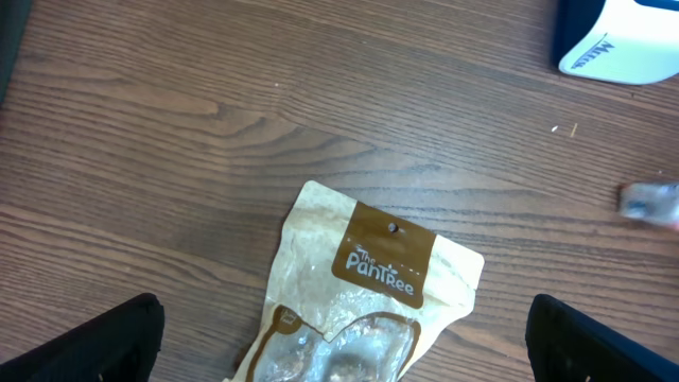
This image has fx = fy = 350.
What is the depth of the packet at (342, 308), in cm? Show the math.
Real size ≈ 13.8 cm
Endpoints: (269, 281), (432, 343)
Size in the image = √((432 − 269)² + (343 − 281)²) = 174 px
Depth = focal length × real size / size in the image = 350 × 13.8 / 174 = 27.8 cm
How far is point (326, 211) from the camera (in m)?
0.280
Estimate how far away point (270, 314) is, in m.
0.273
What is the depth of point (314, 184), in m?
0.281
